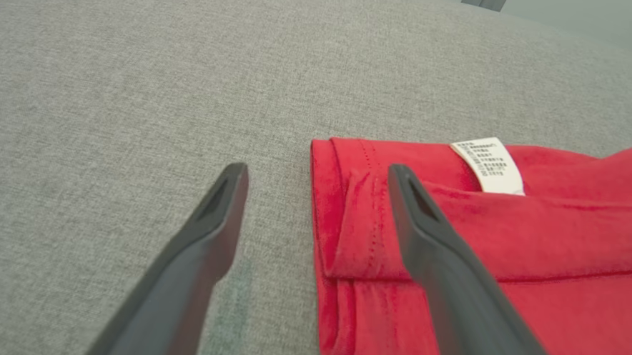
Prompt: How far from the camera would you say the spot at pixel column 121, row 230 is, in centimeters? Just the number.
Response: 13.6

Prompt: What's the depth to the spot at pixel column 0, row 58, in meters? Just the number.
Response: 0.185

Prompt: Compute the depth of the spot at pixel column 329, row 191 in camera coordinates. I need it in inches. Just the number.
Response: 5.8

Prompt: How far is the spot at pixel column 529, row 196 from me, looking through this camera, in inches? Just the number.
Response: 6.1

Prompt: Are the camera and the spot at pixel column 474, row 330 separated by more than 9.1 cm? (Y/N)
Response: N

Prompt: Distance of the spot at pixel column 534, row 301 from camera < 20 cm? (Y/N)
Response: Y

